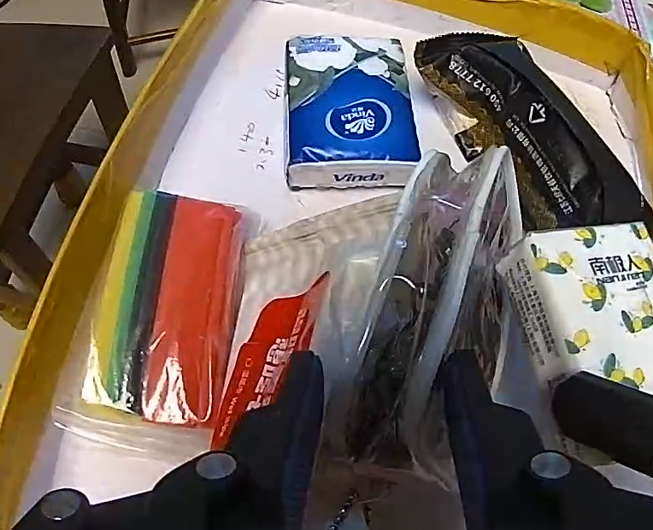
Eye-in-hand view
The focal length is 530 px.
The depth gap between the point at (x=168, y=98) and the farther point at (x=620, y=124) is five centimetres.
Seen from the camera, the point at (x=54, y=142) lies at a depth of sixty-one centimetres.
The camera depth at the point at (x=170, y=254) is eighteen centimetres.
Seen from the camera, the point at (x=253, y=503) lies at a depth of eight centimetres.
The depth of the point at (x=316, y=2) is twenty-six centimetres.
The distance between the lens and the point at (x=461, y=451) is nine centimetres.
